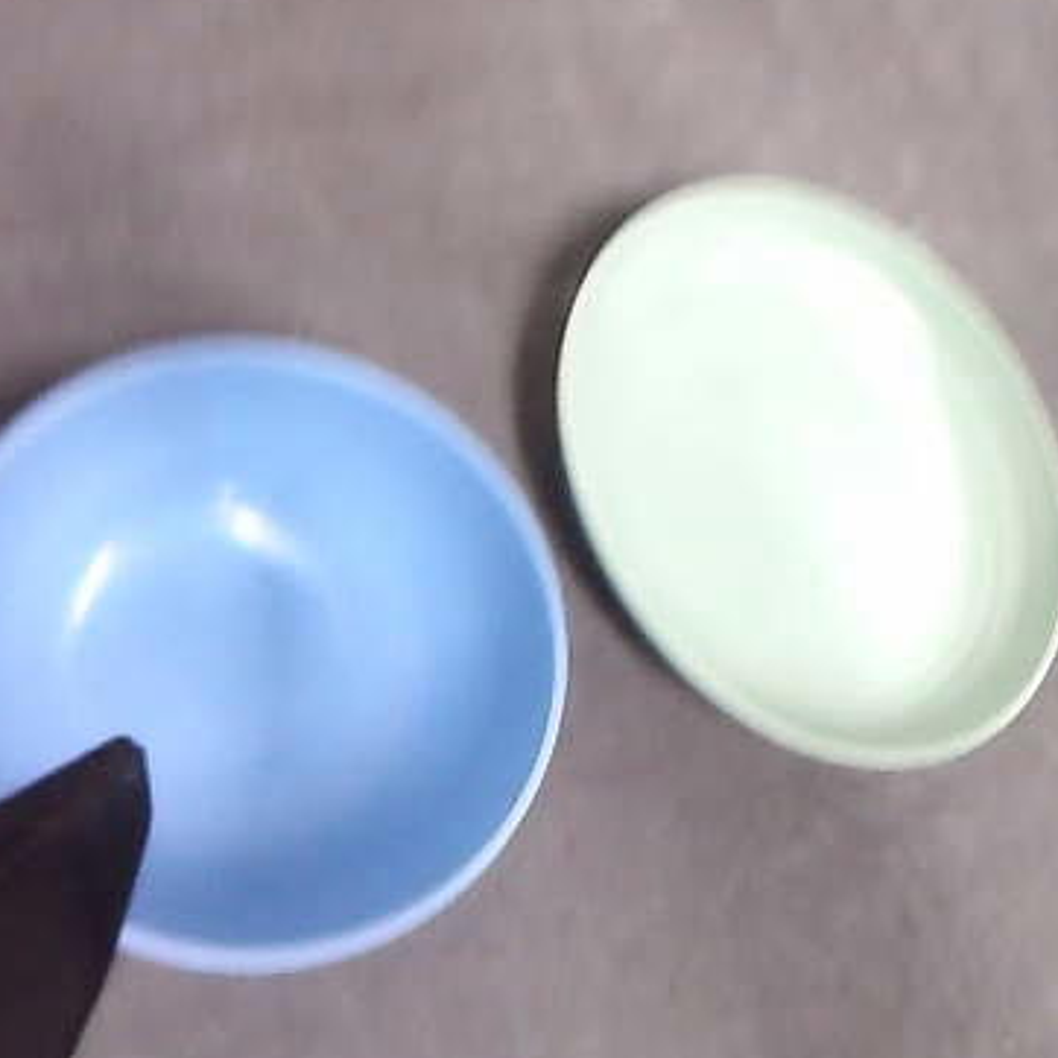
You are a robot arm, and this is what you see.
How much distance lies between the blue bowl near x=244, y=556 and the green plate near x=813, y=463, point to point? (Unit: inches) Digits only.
7.6
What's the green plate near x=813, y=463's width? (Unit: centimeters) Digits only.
19.7
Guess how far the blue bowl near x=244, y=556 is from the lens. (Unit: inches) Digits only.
13.3
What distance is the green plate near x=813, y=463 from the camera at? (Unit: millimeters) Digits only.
443
